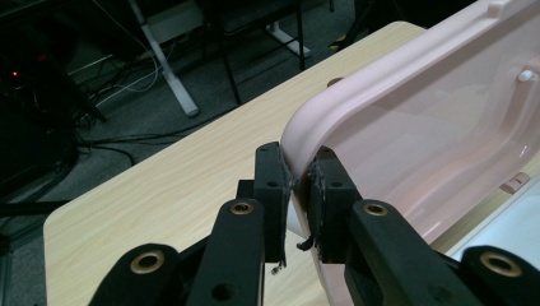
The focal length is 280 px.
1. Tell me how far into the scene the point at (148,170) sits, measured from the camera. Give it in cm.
46.1 cm.
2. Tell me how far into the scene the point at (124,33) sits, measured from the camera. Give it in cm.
168.0 cm.
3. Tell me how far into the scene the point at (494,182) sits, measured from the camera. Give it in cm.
22.5 cm.
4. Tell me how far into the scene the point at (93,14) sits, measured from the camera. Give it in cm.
153.1 cm.
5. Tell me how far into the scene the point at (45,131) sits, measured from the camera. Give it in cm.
130.2 cm.
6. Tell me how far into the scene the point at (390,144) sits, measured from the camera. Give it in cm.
18.0 cm.
